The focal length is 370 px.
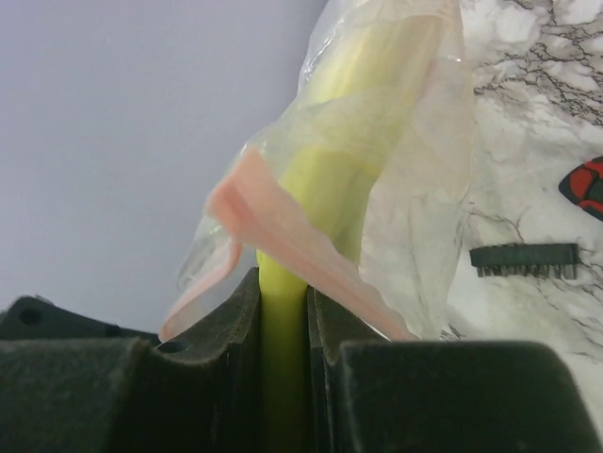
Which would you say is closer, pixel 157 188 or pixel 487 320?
pixel 487 320

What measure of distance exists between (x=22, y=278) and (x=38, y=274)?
0.017 m

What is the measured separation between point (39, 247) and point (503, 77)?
1.714 feet

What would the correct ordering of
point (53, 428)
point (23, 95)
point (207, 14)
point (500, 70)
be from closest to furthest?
point (53, 428), point (500, 70), point (23, 95), point (207, 14)

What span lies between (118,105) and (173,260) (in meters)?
0.220

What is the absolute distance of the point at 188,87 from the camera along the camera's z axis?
461mm

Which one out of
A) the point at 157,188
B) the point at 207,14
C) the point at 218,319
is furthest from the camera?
the point at 157,188

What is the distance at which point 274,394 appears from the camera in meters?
0.099

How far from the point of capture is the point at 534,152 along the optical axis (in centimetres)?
26.5

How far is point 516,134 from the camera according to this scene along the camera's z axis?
0.905ft

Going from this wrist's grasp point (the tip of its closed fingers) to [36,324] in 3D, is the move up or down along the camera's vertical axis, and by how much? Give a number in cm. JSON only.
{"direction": "down", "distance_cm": 1.9}

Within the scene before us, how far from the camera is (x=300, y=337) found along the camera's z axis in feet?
0.347

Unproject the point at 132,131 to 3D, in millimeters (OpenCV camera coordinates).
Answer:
(-210, -118, 449)

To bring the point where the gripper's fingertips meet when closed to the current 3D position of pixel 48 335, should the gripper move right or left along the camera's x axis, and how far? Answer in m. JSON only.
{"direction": "left", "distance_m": 0.097}

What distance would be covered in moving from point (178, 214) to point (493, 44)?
0.414 m

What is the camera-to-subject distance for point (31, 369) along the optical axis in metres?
0.033

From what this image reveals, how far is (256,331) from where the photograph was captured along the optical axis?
9.7cm

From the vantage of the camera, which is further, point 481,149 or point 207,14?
point 207,14

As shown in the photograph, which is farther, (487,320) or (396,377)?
(487,320)

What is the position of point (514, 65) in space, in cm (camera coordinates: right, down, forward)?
(15.8, -12.2, 27.5)

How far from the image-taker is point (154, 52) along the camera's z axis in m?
0.431

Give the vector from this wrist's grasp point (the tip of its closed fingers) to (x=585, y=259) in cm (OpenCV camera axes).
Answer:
(19.2, 0.0, 9.2)

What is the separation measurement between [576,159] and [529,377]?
273 mm

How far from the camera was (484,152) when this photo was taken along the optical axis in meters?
0.299

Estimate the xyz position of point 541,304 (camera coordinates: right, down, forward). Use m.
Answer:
(0.172, 0.055, 0.266)

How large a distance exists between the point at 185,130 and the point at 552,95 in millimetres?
397

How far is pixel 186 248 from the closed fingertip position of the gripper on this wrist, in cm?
42.4
